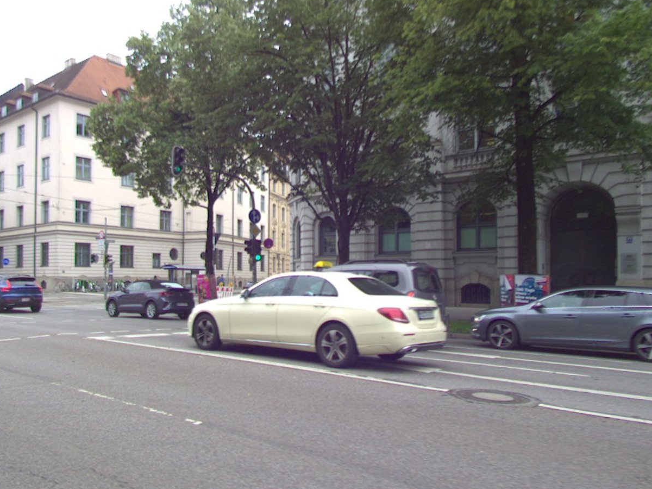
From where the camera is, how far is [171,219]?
5981cm

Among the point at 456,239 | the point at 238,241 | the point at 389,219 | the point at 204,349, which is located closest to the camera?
the point at 204,349

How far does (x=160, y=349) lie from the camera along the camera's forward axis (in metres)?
9.64

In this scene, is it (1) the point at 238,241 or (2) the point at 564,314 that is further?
(1) the point at 238,241

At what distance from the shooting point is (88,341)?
10900 millimetres

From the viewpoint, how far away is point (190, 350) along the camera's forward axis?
9590 millimetres

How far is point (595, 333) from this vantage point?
11361mm

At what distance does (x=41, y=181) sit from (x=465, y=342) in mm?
53139

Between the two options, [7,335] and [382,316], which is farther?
[7,335]

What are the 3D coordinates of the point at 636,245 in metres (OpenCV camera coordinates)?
(11.61, 0.05, 21.72)

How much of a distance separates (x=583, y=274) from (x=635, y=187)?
3.91m

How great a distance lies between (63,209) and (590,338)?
1920 inches

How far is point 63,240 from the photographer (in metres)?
49.2

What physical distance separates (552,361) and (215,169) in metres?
14.6

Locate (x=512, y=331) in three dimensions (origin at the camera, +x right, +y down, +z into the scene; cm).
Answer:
(406, 185, 1232)

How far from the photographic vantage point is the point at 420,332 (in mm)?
7413

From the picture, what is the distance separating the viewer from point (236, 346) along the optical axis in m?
9.34

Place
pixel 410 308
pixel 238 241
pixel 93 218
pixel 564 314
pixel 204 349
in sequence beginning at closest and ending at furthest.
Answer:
pixel 410 308 < pixel 204 349 < pixel 564 314 < pixel 93 218 < pixel 238 241

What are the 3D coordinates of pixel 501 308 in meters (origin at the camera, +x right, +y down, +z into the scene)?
(5.04, 1.82, 16.28)

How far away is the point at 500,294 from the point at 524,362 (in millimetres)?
6938

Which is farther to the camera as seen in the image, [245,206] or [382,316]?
[245,206]

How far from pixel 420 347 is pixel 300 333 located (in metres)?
2.01

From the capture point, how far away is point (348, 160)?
69.2ft
